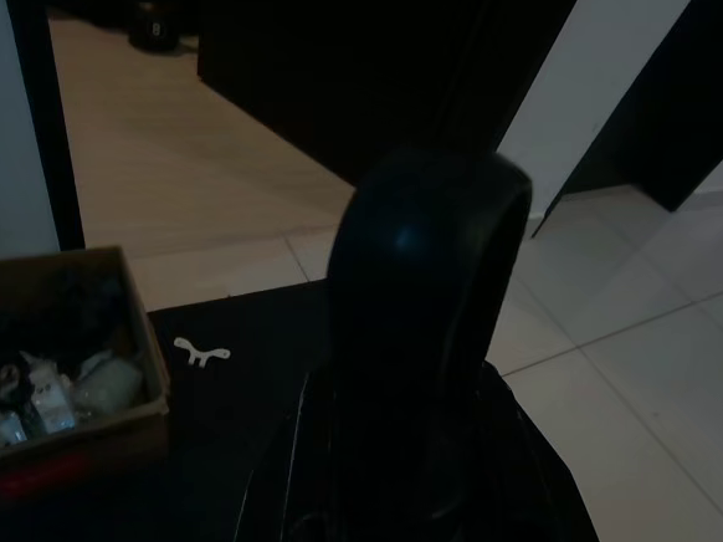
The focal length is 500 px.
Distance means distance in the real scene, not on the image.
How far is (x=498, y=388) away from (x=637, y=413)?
3.897 ft

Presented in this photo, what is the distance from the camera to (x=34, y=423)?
0.69 metres

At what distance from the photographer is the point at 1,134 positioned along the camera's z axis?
2.169ft

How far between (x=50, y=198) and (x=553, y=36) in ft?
3.13

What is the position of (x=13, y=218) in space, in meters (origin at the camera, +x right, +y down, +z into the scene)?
(-0.527, -0.080, 0.743)

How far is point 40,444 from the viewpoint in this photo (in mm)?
599

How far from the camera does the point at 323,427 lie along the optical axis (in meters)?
0.08

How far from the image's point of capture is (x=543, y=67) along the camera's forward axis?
1.04 m

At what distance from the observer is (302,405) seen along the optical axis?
8.0 centimetres

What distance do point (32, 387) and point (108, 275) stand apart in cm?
21.5

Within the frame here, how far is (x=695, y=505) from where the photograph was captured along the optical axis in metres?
0.94

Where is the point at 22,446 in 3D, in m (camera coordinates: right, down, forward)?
(-0.406, 0.211, 0.589)

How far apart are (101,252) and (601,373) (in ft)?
3.52

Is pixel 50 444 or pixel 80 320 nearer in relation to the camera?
pixel 50 444

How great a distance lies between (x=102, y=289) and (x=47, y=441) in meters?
0.28

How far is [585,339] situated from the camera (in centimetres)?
123.1

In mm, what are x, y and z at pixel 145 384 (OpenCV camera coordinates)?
(-360, 189, 824)

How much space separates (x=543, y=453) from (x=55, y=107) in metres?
0.78

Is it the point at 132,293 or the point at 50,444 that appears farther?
the point at 132,293

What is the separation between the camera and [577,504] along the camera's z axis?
2.69 inches
